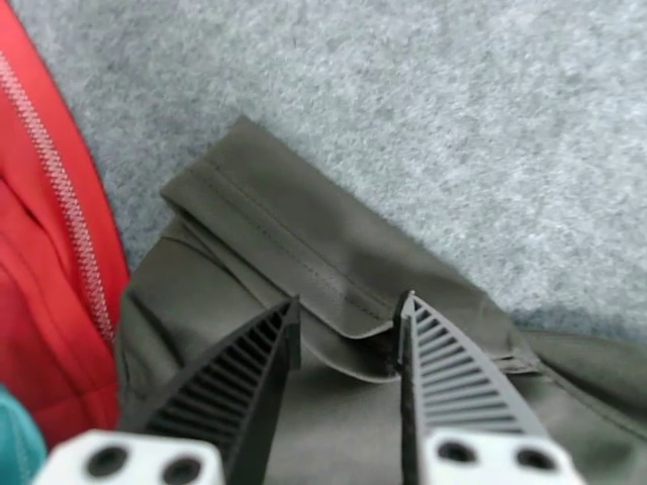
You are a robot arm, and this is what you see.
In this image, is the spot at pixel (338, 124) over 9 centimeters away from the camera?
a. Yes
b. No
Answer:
a. Yes
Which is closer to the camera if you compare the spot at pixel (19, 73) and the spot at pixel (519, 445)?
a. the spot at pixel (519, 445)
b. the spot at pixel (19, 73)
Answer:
a. the spot at pixel (519, 445)
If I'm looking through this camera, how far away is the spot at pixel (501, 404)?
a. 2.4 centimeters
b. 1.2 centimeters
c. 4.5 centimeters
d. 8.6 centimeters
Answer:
d. 8.6 centimeters
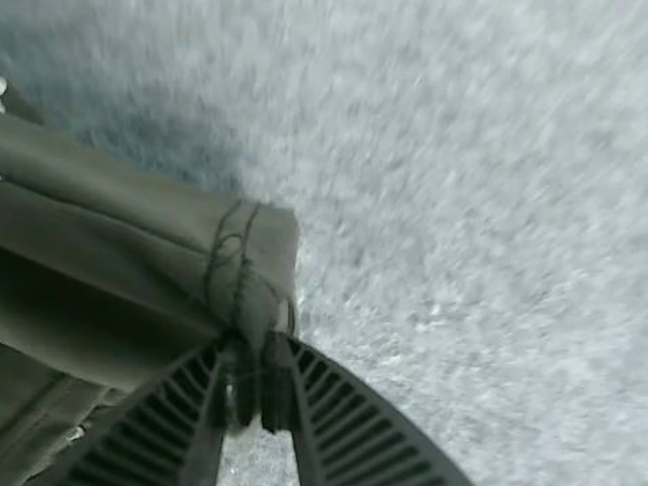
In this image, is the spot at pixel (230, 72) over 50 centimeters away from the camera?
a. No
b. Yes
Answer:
a. No
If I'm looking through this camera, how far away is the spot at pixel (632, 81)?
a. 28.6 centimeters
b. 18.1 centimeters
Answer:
a. 28.6 centimeters
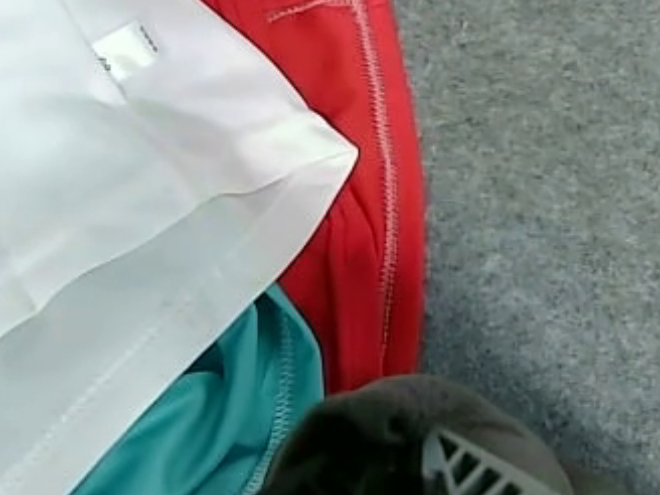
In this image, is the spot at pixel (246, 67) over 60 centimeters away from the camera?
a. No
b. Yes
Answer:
a. No
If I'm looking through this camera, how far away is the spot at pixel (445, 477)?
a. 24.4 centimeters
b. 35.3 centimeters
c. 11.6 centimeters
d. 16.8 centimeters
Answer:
c. 11.6 centimeters
